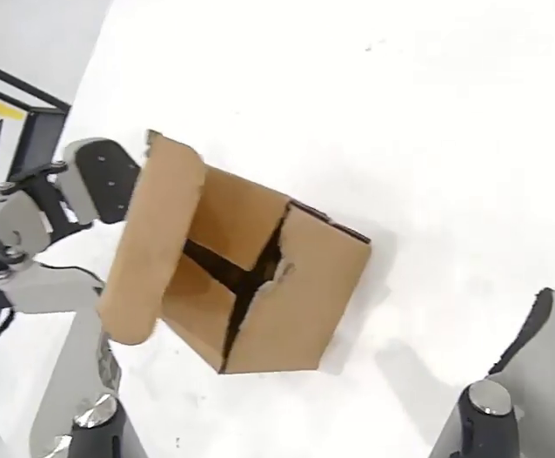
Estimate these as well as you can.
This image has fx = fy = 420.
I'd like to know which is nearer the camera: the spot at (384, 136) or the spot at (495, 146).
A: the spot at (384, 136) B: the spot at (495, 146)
B

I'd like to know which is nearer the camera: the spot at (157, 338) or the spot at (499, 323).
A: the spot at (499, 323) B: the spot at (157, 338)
A

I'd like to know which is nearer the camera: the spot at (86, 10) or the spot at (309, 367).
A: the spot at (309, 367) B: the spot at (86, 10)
A

